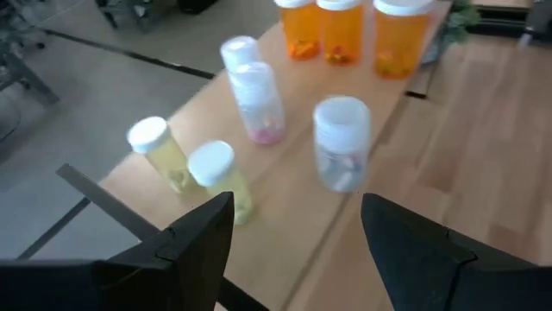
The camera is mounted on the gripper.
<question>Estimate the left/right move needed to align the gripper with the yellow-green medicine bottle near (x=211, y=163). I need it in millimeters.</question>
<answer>47 left</answer>
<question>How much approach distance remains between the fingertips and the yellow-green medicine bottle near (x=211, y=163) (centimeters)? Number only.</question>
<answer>4.8</answer>
